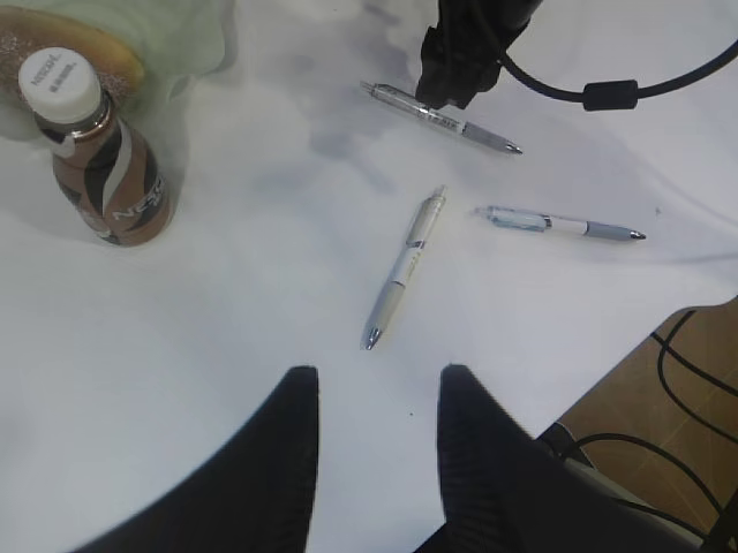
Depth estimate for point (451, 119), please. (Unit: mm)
approx. 481 mm
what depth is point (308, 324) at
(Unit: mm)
approx. 414 mm
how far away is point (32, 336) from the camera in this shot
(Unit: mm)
approx. 379 mm
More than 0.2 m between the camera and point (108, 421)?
yes
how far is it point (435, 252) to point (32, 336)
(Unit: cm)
approx. 28.9 cm
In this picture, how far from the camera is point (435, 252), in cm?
approx. 45.0 cm
